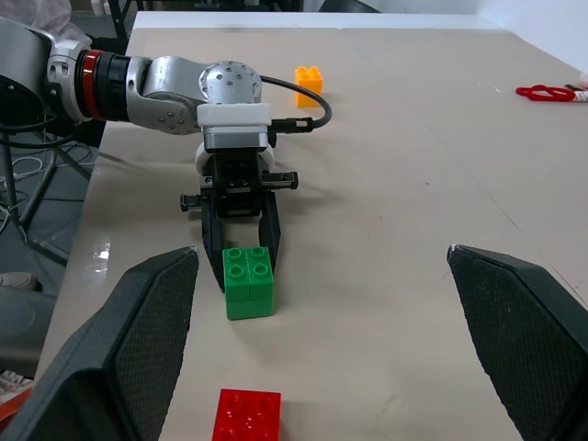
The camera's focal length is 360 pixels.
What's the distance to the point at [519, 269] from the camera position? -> 0.076 m
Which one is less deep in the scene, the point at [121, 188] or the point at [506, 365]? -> the point at [506, 365]
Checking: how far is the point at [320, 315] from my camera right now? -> 0.257 m
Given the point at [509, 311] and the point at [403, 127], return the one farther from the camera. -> the point at [403, 127]
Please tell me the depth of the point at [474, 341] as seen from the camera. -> 0.089 m
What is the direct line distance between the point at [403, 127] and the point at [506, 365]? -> 0.419 m
